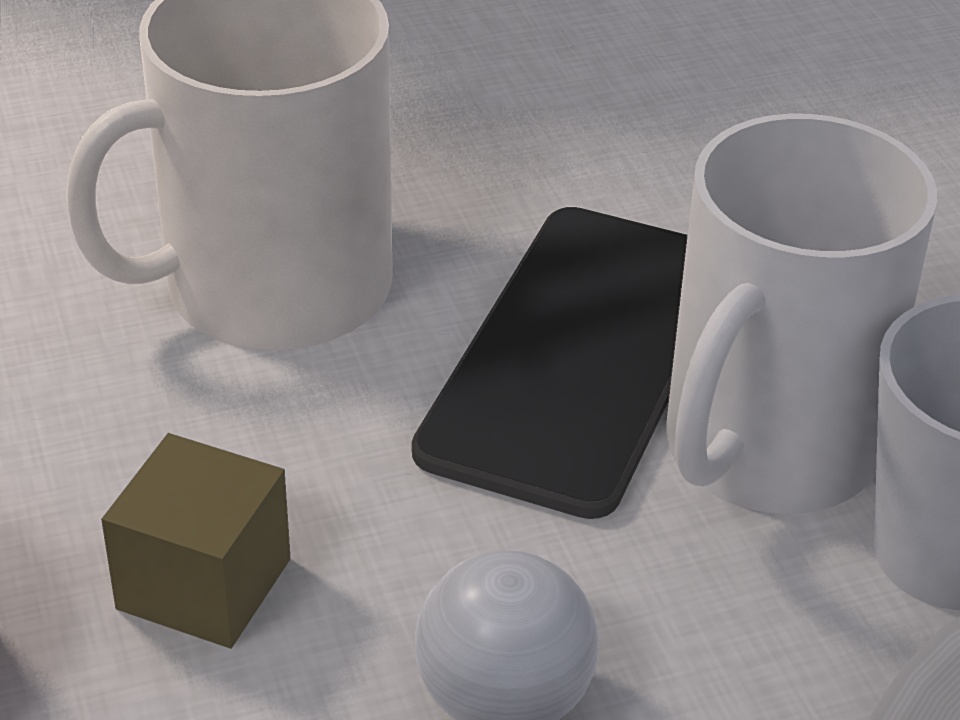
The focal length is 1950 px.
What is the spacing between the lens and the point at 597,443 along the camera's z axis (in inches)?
26.55

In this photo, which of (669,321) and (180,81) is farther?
(669,321)

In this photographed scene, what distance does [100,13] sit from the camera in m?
0.892

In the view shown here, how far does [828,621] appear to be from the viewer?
2.056ft

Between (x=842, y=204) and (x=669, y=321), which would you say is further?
(x=669, y=321)

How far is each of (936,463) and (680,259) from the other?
7.51 inches

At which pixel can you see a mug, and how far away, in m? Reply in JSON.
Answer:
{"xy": [792, 307], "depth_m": 0.603}

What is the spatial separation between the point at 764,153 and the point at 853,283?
0.240 ft

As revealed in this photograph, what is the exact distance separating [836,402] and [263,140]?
0.210 m

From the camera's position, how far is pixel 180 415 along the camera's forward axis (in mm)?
693

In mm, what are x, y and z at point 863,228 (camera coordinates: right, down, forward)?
(130, -45, 661)

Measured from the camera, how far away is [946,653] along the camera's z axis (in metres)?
0.590

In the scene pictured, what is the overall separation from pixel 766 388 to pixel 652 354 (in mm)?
89

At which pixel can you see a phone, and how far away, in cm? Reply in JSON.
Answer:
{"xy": [565, 368], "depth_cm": 70.3}

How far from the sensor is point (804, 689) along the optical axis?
0.606 m

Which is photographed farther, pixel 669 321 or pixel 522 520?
pixel 669 321

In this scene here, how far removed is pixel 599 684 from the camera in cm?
60.6

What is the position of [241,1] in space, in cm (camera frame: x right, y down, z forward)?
(-8.8, -13.2, 71.5)

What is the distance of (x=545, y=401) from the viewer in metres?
0.690
